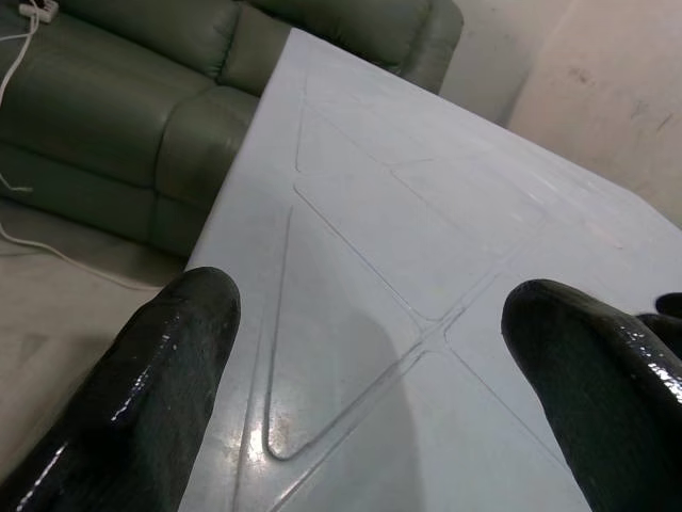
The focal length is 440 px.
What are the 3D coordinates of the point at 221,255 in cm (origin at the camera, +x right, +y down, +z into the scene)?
(-4.7, 0.1, 16.1)

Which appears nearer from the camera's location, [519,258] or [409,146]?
[519,258]

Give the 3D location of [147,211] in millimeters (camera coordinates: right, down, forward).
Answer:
(-438, -92, 942)

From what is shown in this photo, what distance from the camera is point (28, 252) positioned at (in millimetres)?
922

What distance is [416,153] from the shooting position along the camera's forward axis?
38.9 cm

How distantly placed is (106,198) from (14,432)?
0.467 m

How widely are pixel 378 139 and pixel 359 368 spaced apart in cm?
26.7

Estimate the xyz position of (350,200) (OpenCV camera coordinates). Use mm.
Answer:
(2, -31, 248)

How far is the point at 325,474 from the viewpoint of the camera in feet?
0.361

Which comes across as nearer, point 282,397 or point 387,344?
point 282,397

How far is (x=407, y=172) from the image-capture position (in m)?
0.335

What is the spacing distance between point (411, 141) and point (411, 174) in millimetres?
96

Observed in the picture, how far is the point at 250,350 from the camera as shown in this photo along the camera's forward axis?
0.131 metres

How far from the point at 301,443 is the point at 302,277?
0.070 meters

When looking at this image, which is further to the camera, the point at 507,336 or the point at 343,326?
the point at 343,326

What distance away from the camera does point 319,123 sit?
0.339m

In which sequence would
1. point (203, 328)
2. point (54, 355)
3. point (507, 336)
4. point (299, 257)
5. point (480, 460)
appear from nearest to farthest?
point (203, 328) → point (507, 336) → point (480, 460) → point (299, 257) → point (54, 355)

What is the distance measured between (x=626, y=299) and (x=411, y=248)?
18.6 centimetres

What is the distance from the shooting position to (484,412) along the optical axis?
15.2cm

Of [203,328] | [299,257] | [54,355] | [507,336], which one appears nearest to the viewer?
[203,328]

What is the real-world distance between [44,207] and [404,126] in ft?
2.845

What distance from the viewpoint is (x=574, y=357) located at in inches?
3.02

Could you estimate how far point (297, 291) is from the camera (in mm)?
163
